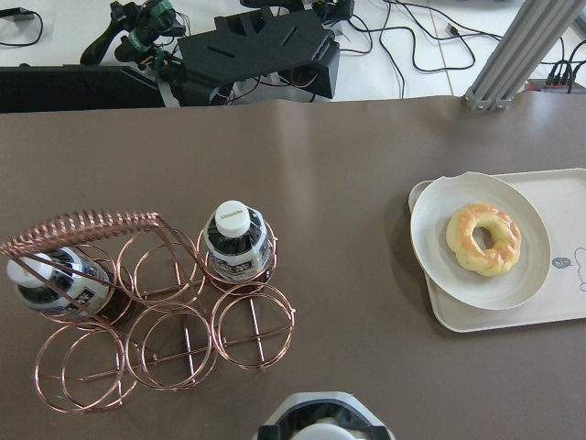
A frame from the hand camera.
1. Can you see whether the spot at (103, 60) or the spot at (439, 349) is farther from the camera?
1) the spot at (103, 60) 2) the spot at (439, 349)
1
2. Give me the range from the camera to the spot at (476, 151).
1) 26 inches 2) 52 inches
1
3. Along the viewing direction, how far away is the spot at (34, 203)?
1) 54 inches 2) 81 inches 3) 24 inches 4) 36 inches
3
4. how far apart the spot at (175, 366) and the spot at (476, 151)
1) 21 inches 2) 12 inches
1
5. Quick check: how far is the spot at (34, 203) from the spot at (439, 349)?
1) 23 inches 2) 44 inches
1
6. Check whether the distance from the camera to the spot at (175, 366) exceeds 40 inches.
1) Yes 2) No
2
